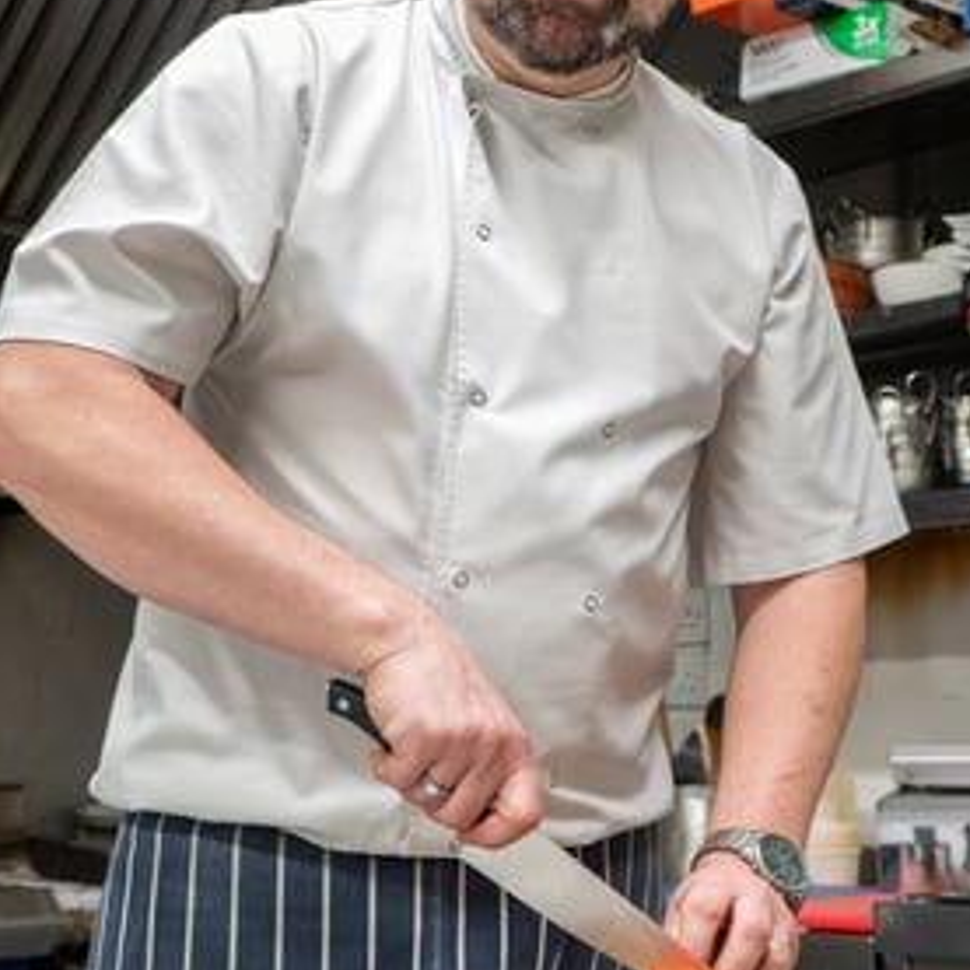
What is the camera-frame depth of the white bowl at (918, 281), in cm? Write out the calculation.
Opposite edges: (871, 286), (966, 267)
Actual size parallel to the image plane ≈ 13.1 cm
Apparent size = √((966 - 871)² + (286 - 267)²) = 97 px
Focal length ≈ 2030 px
Distance = focal length × actual size / apparent size = 2030 × 13.1 / 97 = 274.2 cm
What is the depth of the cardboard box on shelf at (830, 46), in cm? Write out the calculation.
Opposite edges: (738, 75), (916, 20)
Actual size parallel to the image plane ≈ 25.4 cm
Apparent size = √((916 - 738)² + (75 - 20)²) = 186 px
Distance = focal length × actual size / apparent size = 2030 × 25.4 / 186 = 277.2 cm
